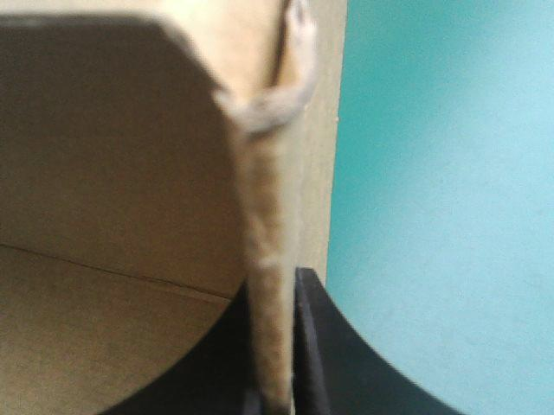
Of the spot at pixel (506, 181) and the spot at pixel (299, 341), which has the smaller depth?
spot at pixel (299, 341)
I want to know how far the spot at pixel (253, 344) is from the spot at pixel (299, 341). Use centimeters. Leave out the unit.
1.3
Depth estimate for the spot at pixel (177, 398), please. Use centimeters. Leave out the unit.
6.2
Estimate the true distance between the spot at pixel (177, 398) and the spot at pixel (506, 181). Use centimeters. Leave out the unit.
24.5
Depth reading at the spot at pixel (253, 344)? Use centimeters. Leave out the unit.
8.1
